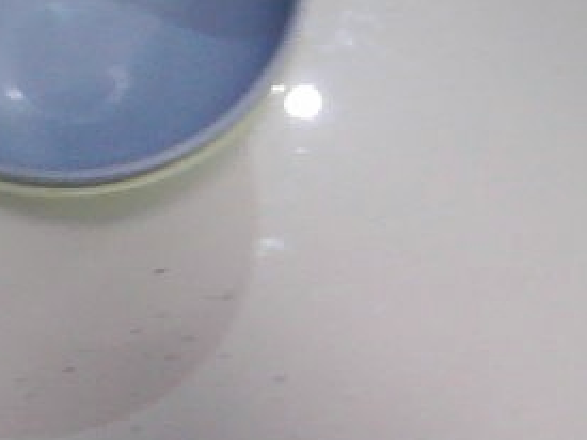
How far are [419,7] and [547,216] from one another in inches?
3.68

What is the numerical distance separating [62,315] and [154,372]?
35 mm

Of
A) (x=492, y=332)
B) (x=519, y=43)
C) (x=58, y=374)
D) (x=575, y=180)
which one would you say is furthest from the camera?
(x=519, y=43)

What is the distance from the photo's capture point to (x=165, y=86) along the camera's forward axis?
344mm

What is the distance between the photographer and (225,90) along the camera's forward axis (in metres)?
0.33

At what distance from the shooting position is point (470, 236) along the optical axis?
35.6cm

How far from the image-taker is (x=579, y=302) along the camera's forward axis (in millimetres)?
349

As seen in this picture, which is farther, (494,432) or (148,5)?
(148,5)

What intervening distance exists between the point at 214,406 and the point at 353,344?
49 millimetres

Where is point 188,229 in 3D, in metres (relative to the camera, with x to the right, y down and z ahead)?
(-0.035, 0.003, 0.346)

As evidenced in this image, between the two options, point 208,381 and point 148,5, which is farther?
point 148,5

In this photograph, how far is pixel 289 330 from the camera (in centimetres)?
33.4

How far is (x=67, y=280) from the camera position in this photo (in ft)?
1.09

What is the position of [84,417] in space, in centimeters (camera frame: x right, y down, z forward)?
(-6.3, 6.0, 31.4)

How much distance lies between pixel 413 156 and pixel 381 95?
1.05 inches

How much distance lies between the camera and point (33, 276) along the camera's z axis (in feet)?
1.09

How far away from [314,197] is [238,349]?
2.38 inches

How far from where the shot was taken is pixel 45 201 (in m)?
0.34

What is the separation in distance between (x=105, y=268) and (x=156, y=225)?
23 millimetres

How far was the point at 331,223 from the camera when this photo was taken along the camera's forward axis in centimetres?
35.2

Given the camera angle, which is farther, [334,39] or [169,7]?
[334,39]

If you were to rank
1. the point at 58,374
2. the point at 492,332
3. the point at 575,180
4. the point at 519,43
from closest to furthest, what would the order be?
the point at 58,374 → the point at 492,332 → the point at 575,180 → the point at 519,43

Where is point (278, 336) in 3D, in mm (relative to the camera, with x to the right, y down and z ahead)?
(-5, 37, 333)
